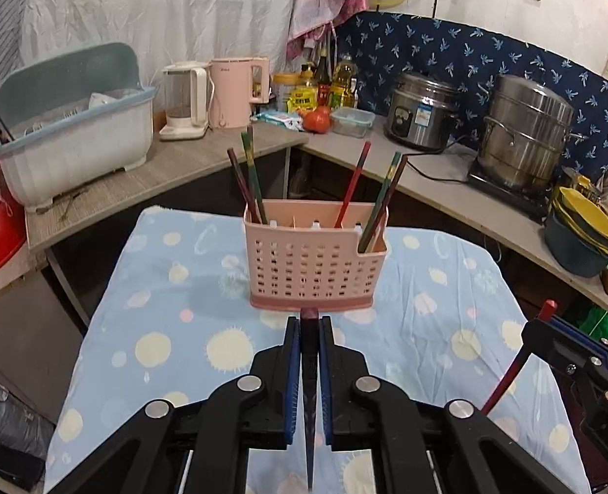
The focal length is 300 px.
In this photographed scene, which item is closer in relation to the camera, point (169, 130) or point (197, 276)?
point (197, 276)

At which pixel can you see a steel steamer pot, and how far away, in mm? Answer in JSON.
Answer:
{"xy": [524, 134], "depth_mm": 614}

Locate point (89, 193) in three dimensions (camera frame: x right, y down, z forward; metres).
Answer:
(-0.475, -0.117, 0.538)

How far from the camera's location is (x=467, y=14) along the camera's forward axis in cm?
85.6

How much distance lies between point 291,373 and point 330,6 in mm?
1464

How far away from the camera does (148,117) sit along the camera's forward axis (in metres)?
0.589

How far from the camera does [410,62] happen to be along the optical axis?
1.072m

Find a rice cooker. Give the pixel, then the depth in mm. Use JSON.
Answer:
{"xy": [424, 112], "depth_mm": 880}

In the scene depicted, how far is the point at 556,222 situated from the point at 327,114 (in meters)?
0.820

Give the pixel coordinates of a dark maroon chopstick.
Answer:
(310, 399)

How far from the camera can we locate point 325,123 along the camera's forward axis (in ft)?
3.209

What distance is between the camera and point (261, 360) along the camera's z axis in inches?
3.70

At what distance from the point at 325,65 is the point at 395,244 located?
936 mm

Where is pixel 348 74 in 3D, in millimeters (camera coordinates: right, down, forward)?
(173, -678, 1045)

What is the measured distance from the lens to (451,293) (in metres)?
0.471

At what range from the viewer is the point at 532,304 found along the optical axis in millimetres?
713

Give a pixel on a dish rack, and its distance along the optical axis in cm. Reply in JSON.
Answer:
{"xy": [73, 134], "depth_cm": 44.9}

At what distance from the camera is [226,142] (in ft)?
2.611

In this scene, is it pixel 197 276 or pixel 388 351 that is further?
pixel 197 276

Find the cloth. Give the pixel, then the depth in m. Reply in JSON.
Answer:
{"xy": [191, 335], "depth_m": 0.380}

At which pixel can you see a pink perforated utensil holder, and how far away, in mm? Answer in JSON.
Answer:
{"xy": [316, 262], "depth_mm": 381}

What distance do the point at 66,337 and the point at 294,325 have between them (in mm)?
783

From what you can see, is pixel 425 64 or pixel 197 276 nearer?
pixel 197 276
